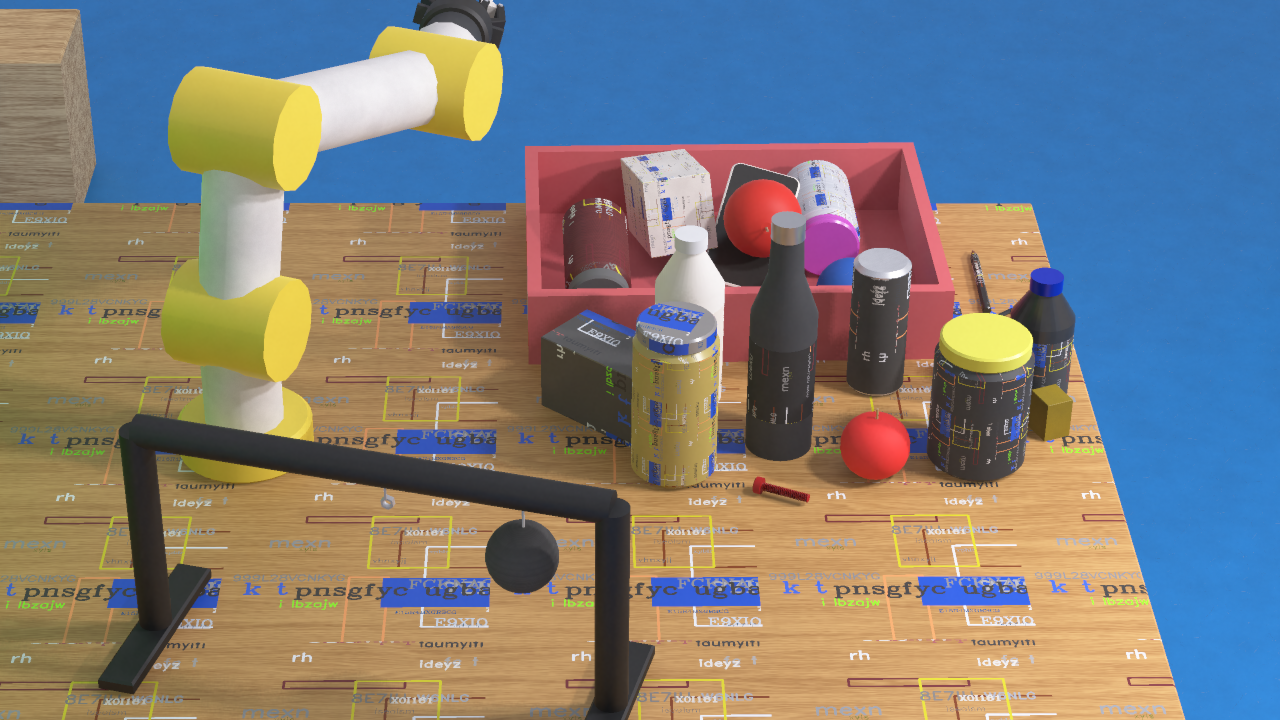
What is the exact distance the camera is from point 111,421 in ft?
8.066

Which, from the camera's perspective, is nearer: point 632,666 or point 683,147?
point 632,666

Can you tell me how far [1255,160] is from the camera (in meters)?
4.357

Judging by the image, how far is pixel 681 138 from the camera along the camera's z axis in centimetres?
439.7

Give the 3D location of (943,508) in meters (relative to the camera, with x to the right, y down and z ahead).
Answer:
(0.265, 0.130, 2.359)

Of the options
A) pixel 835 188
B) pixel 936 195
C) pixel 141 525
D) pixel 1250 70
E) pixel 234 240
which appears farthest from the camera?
pixel 1250 70

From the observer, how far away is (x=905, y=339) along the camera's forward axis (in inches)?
98.09

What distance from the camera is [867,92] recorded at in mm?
4547

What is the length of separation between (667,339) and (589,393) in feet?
0.536

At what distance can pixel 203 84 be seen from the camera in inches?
89.32

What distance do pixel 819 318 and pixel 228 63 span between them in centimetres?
229.8

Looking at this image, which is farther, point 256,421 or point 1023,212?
point 1023,212

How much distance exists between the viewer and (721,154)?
9.067 feet

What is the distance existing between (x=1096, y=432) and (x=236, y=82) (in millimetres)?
837

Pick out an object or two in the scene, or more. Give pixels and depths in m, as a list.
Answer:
- box (666, 199): 2.628 m

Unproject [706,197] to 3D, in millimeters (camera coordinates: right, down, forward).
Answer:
(65, -159, 2635)

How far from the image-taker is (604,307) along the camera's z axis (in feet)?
8.266

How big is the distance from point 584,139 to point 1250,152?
1.082 meters
